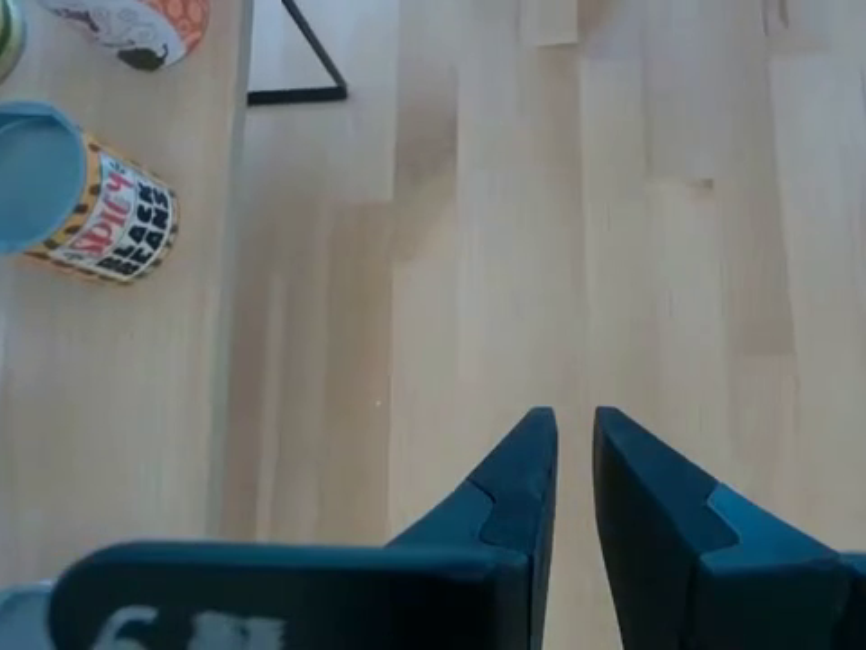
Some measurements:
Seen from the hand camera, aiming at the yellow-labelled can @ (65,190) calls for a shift up.
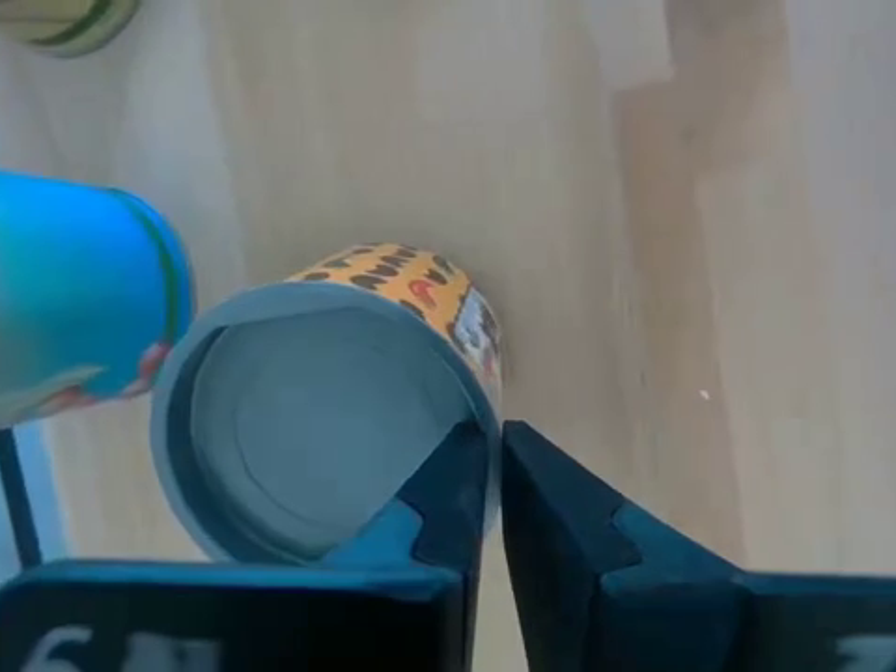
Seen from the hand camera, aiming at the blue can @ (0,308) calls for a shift up.
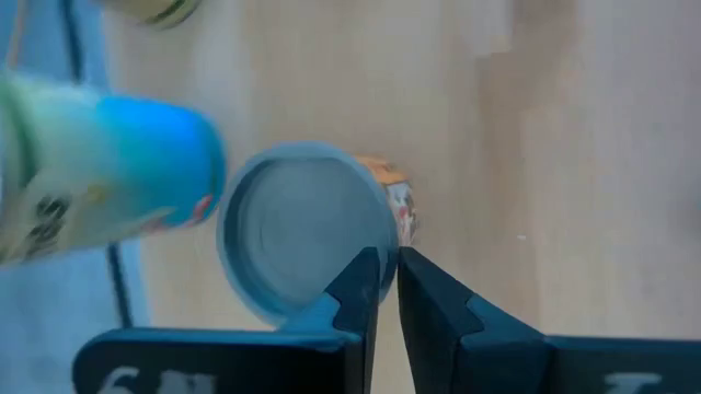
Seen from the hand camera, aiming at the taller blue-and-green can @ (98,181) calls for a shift up.
